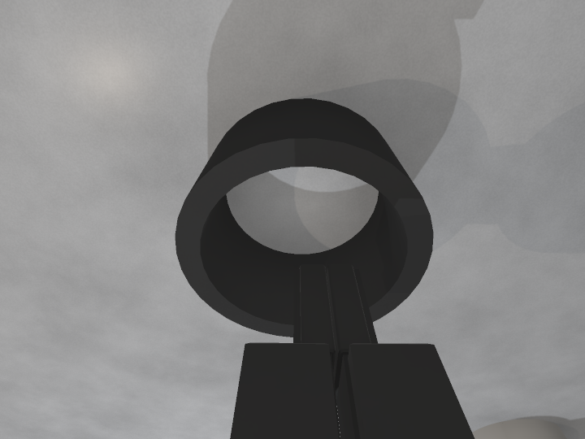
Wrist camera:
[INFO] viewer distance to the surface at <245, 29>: 12 centimeters
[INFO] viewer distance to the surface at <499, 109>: 13 centimeters
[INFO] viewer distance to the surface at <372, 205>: 16 centimeters
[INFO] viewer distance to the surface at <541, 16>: 11 centimeters
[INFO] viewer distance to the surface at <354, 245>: 16 centimeters
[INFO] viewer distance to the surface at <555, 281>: 18 centimeters
